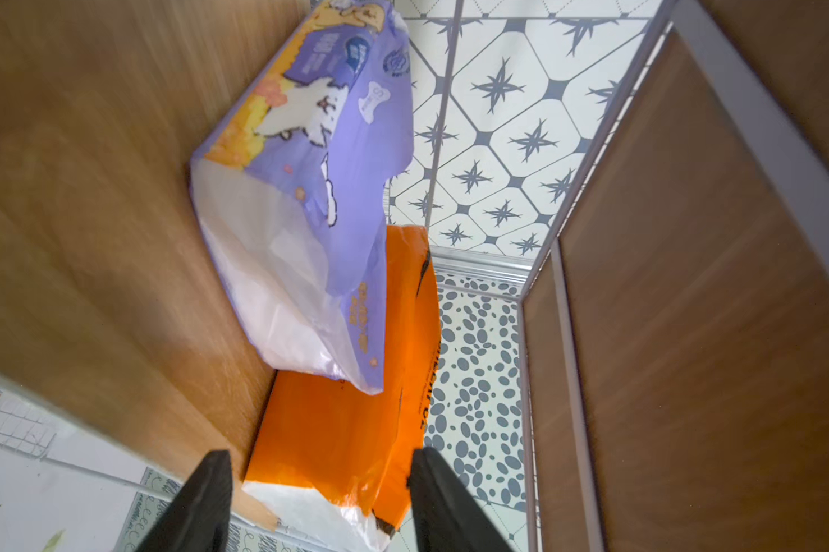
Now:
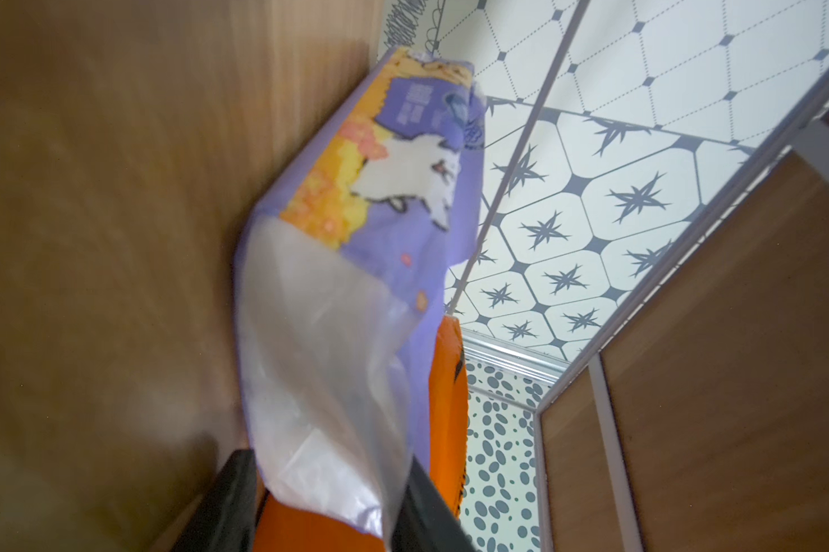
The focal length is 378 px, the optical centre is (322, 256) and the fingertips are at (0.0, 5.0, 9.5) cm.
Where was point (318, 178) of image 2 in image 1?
[232, 128]
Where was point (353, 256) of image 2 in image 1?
[251, 173]
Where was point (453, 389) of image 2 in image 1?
[419, 282]
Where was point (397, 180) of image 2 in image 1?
[289, 118]
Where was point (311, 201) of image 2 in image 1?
[225, 144]
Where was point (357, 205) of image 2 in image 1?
[257, 140]
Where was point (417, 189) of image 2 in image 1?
[302, 122]
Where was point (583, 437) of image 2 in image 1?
[547, 310]
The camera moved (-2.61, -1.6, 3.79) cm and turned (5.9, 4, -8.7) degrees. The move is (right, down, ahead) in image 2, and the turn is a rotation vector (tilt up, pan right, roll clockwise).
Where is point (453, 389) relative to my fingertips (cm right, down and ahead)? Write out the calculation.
In image 1: (419, 282)
Lens distortion: small
Corrected for the turn = (419, 282) rotated by (-5.9, -4, 8.7) degrees = (385, 333)
Disparity in x = 385 - 453 = -68 px
Pixels from centre = 385 - 322 = 63 px
Depth = (focal length * move right - pixels from centre * move ahead) / disparity = (378 * (-2.61) - 63 * 3.79) / (-68) = (-986.58 - 238.77) / (-68) = -1225.35 / (-68) = 18.0 cm
Right of the camera ~ 6.3 cm
Down from the camera ~ 6.0 cm
Offset = (right, down, depth) - fingertips = (6.3, 6.0, 18.0) - (0.0, 5.0, 9.5) = (6.3, 1.0, 8.5) cm
Is that point where the fingertips would close? no
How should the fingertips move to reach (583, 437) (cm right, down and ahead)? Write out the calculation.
In image 1: (547, 310)
Lens distortion: small
Corrected for the turn = (547, 310) rotated by (-5.9, -4, 8.7) degrees = (504, 379)
Disparity in x = 504 - 583 = -79 px
Pixels from centre = 504 - 322 = 182 px
Depth = (focal length * move right - pixels from centre * move ahead) / disparity = (378 * (-2.61) - 182 * 3.79) / (-79) = (-986.58 - 689.78) / (-79) = -1676.36 / (-79) = 21.2 cm
Right of the camera ~ 14.7 cm
Down from the camera ~ 9.6 cm
Offset = (right, down, depth) - fingertips = (14.7, 9.6, 21.2) - (0.0, 5.0, 9.5) = (14.7, 4.6, 11.7) cm
Is that point where the fingertips would close? no
